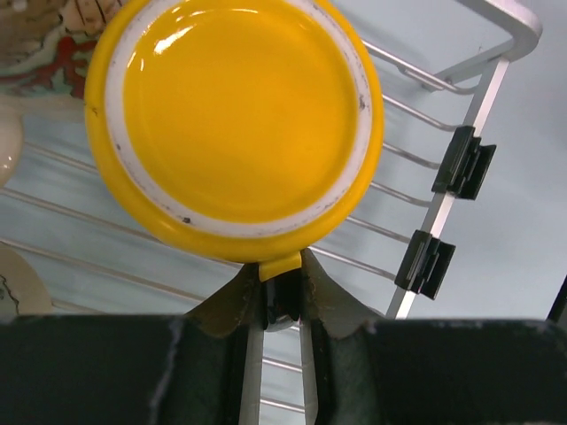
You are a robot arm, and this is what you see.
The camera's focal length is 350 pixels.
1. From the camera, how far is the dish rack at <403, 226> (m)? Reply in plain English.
Along the camera's viewing axis, the dish rack at <403, 226> is 0.255 m out.
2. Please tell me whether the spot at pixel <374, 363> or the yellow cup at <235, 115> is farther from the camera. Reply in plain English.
Comparing the yellow cup at <235, 115> and the spot at pixel <374, 363>, the more distant object is the yellow cup at <235, 115>.
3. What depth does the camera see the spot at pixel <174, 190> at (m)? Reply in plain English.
The distance from the camera to the spot at pixel <174, 190> is 0.094 m.
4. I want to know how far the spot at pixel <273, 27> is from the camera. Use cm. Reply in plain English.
The spot at pixel <273, 27> appears at a camera distance of 9.8 cm.
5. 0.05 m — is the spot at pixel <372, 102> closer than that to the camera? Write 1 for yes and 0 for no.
0
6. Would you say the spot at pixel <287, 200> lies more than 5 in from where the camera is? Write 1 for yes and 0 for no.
0
